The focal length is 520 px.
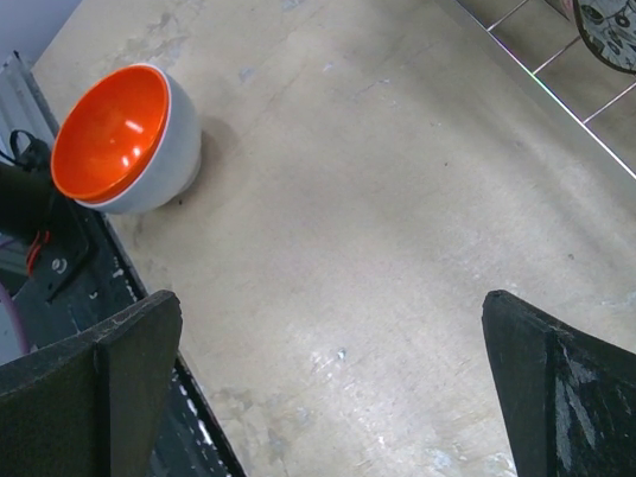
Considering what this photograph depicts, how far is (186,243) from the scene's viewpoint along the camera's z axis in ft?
1.339

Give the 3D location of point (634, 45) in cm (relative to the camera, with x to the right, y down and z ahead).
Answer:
(13.9, -8.5, 22.0)

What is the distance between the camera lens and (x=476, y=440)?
252 mm

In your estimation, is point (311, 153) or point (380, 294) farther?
point (311, 153)

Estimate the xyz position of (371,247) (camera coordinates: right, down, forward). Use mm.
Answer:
(34, 6, 318)

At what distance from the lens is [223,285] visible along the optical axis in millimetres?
374

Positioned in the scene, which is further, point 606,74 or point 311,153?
point 311,153

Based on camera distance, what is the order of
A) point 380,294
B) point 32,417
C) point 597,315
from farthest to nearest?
point 380,294
point 597,315
point 32,417

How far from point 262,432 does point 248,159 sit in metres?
0.199

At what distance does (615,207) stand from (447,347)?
11.0 centimetres

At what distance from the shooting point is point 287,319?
335 mm

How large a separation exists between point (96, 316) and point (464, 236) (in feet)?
1.019

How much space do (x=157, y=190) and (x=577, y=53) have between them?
11.20 inches

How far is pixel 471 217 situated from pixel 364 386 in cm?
11.4

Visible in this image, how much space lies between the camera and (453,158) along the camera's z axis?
1.007 feet

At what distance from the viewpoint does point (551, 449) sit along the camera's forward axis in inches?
3.97

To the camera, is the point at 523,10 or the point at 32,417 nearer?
the point at 32,417

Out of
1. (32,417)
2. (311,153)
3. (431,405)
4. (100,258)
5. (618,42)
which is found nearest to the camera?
(32,417)

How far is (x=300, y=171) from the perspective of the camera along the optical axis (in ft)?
1.206

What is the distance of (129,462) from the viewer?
4.47 inches

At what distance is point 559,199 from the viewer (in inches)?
10.49

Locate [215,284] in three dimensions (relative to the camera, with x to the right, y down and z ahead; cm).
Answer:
(-7.4, 3.3, 37.9)

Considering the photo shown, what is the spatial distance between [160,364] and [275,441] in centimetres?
20.2
